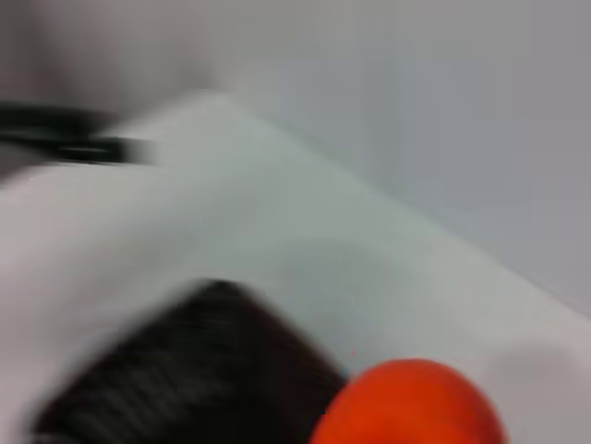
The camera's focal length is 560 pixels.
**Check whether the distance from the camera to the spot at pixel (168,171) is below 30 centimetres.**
nope

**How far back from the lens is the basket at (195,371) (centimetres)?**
approximately 43.6 centimetres

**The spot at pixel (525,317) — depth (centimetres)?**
approximately 46.8 centimetres

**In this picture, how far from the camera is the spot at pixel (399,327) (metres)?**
approximately 0.477 metres

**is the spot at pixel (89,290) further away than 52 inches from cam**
nope

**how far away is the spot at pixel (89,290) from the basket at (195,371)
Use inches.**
approximately 6.8 inches

